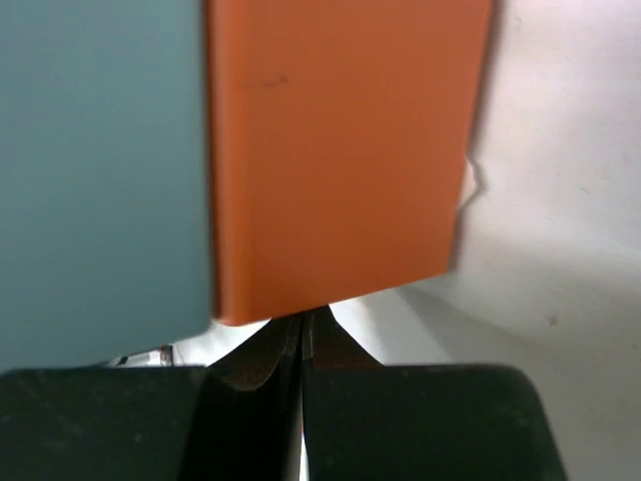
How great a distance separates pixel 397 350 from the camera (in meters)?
0.158

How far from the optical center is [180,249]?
80 millimetres

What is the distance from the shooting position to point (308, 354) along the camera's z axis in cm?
8.4

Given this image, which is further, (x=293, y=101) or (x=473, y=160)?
(x=473, y=160)

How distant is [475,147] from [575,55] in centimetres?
3.3

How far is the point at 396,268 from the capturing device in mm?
109

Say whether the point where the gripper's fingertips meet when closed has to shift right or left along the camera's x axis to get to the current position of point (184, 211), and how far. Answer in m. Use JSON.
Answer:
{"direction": "left", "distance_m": 0.022}

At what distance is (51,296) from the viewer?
7.1cm

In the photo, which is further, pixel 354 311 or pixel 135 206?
pixel 354 311

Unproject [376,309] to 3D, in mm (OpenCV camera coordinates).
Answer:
(23, 28, 167)

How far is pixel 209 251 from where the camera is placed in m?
0.083

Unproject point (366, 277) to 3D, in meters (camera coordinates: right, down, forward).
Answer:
(0.011, 0.009, 0.104)

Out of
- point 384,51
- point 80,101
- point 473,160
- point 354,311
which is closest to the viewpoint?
point 80,101

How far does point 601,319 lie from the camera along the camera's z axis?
92mm

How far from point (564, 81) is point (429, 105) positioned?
3.1 cm

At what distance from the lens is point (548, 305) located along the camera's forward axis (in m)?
0.102

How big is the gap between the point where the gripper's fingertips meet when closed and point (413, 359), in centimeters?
4.7

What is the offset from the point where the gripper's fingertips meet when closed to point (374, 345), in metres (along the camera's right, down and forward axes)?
(0.028, 0.025, 0.023)

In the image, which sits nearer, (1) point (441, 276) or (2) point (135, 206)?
(2) point (135, 206)

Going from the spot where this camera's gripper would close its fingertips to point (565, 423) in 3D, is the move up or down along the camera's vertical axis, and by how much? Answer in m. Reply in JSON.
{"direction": "down", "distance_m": 0.028}

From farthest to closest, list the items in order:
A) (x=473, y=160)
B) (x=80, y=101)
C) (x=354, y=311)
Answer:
1. (x=354, y=311)
2. (x=473, y=160)
3. (x=80, y=101)

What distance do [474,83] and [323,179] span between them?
1.97 inches

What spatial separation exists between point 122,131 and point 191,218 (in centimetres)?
2.0

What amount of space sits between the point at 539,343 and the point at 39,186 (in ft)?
0.389

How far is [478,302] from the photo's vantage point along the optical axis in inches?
4.78

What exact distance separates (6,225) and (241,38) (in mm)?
50

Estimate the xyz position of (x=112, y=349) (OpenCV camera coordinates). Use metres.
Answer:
(-0.042, 0.021, 0.079)
